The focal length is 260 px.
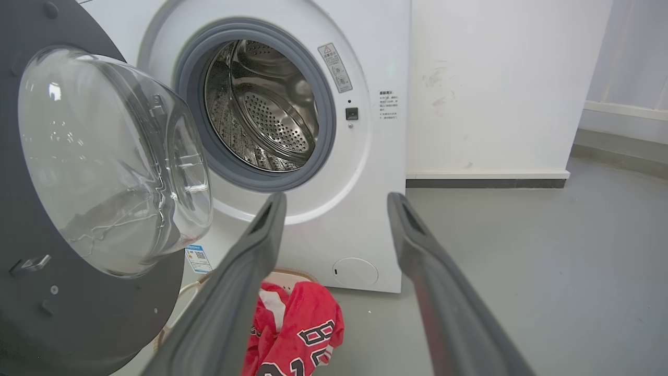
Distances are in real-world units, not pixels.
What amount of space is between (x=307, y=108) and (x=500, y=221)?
78.0 centimetres

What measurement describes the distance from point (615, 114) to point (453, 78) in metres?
0.991

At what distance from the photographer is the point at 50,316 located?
0.636 feet

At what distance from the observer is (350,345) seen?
57.3 centimetres

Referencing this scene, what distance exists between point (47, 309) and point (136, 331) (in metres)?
0.098

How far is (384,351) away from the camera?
0.555 metres

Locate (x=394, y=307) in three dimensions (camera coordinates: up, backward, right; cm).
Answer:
(-31.3, -64.7, 15.7)

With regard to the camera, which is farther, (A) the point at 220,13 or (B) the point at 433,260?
(A) the point at 220,13

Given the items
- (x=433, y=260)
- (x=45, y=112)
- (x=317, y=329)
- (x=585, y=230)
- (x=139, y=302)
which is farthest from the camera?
(x=585, y=230)

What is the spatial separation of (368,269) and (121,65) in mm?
594

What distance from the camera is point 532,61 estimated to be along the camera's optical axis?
2.804 feet

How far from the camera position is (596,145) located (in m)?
1.213

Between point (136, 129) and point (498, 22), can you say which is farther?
point (498, 22)

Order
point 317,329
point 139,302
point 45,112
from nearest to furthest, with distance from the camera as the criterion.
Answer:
point 45,112 → point 139,302 → point 317,329

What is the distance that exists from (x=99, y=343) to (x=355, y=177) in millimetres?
422

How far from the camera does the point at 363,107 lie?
0.455 meters

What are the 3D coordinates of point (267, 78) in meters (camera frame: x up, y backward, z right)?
(0.348, -0.841, -0.211)

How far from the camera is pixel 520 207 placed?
37.45 inches

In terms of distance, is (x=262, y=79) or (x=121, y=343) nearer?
(x=121, y=343)

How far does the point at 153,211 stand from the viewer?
0.313m

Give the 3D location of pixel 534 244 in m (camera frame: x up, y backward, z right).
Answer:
(-0.189, -0.782, 0.630)

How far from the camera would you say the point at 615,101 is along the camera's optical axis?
3.817 ft

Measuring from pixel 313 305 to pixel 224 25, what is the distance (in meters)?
0.506
